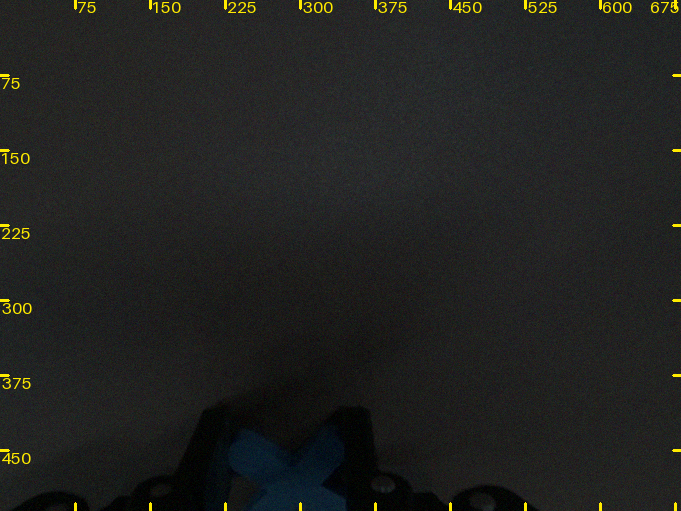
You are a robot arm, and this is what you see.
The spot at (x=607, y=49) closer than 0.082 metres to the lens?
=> no
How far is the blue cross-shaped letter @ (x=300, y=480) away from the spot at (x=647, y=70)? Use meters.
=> 0.140
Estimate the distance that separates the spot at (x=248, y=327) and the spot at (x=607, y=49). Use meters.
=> 0.120
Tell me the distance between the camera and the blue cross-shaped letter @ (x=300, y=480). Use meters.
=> 0.150
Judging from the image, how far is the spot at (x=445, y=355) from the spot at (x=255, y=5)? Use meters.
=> 0.105
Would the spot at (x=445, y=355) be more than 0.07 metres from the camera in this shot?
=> yes
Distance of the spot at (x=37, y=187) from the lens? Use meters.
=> 0.147
